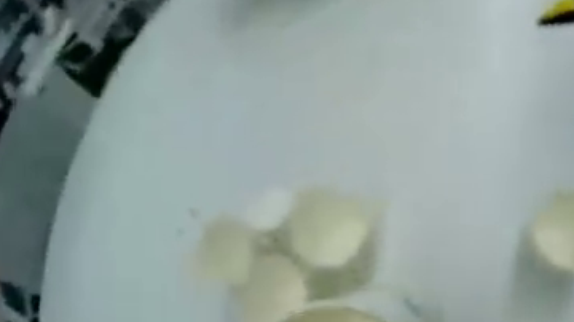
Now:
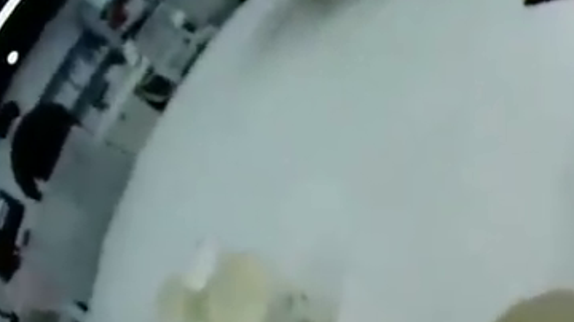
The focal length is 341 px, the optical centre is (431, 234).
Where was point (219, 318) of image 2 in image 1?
[306, 246]
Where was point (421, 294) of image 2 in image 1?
[448, 219]
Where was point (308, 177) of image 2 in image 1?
[329, 136]
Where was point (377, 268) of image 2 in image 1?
[410, 204]
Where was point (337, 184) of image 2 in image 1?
[361, 141]
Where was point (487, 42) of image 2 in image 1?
[471, 39]
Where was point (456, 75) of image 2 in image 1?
[451, 64]
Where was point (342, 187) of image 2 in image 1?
[366, 144]
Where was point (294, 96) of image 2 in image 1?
[293, 64]
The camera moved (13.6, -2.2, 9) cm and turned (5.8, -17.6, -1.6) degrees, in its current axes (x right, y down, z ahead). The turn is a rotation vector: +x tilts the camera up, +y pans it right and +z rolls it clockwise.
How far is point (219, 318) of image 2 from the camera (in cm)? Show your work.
Same point in image 1: (306, 246)
Lens distortion: too large to triangulate
Depth by eye: about 20.7 cm
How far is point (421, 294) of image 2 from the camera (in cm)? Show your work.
Same point in image 1: (448, 219)
Lens distortion: small
Without the rotation = (448, 219) rotated by (-5.8, 17.6, 1.6) degrees = (558, 256)
Shift in x = 558 - 421 = 137 px
Pixels from centre = 558 - 431 = 127 px
Depth = (focal length * move right - pixels from centre * move ahead) / shift = (341 * 13.6 - 127 * 9) / 137 = (4637.6 - 1143) / 137 = 3494.6 / 137 = 25.5 cm
